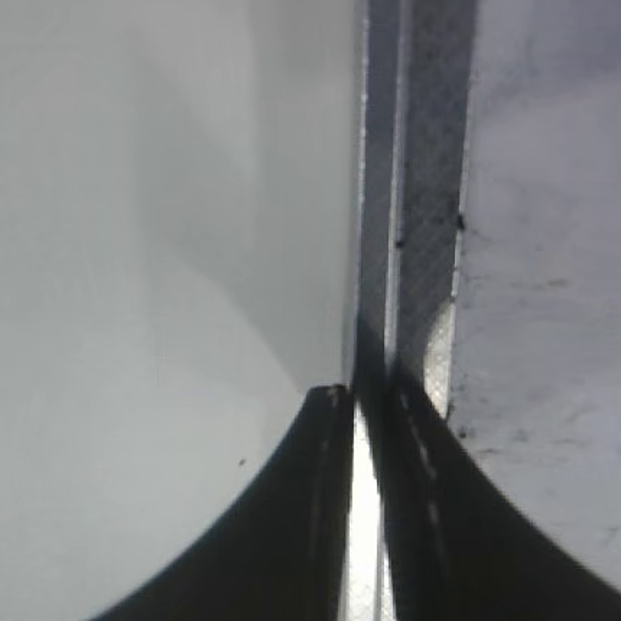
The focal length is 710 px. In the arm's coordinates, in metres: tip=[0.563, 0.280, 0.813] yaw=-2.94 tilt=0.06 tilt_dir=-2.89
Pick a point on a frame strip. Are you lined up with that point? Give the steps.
Frame strip: at (429, 146)
Going straight down, the gripper lands at: (369, 450)
Error right in the image ~ 0.008 m
Error up in the image ~ 0.054 m
Image right, in the arm's axes = (cos(yaw), sin(yaw)) = (cos(-2.94), sin(-2.94)) = (-0.980, -0.200)
Image up, in the arm's axes = (-sin(yaw), cos(yaw)) = (0.200, -0.980)
Move = error right * image right + error up * image up = 0.008 * (-0.980, -0.200) + 0.054 * (0.200, -0.980) = (0.003, -0.055) m
Target = tip + move = (0.563, 0.280) + (0.003, -0.055) = (0.566, 0.225) m
Distance to move = sqrt(0.003**2 + (-0.055)**2) = 0.055 m
Lined up (within 0.02 m)? 0.055 >= 0.02, so no
